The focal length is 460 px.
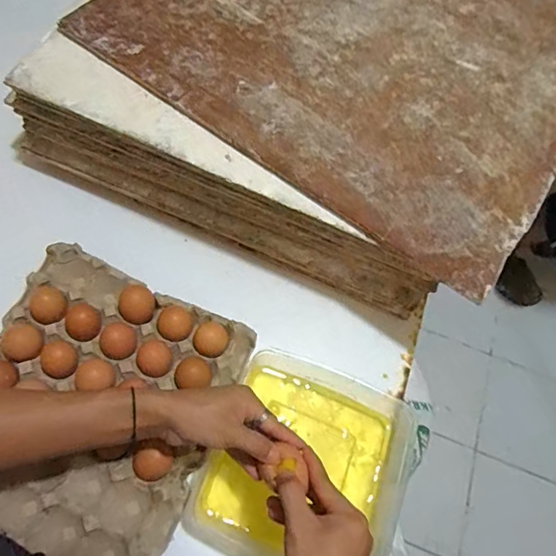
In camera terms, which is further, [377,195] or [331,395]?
[331,395]

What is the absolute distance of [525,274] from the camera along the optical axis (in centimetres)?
154.4

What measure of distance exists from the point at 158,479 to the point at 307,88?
19.24 inches

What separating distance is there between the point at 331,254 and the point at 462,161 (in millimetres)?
185

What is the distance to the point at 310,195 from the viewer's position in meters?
0.511

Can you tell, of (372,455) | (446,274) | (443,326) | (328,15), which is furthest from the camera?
(443,326)

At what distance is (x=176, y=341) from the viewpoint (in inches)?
21.84

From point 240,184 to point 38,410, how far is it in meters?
0.306

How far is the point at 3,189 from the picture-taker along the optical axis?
87.7 cm

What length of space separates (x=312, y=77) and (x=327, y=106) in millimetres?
49

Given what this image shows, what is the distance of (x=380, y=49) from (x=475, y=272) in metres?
0.326

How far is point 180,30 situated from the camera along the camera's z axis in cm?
58.0

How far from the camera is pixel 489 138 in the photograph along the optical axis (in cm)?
58.5

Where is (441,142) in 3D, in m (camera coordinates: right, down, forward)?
(0.192, -0.162, 0.571)

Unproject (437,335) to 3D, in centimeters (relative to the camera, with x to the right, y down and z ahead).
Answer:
(49.2, 17.9, 151.5)

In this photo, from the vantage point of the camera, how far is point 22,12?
3.654 ft

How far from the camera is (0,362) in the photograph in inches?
20.06

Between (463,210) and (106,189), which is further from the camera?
(106,189)

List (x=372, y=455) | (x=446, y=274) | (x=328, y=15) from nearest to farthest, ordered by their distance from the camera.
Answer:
1. (x=446, y=274)
2. (x=372, y=455)
3. (x=328, y=15)

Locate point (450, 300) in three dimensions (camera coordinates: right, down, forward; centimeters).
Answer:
(54.1, 6.9, 154.4)

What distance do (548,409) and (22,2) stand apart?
73.11 inches

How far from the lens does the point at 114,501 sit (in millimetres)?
489
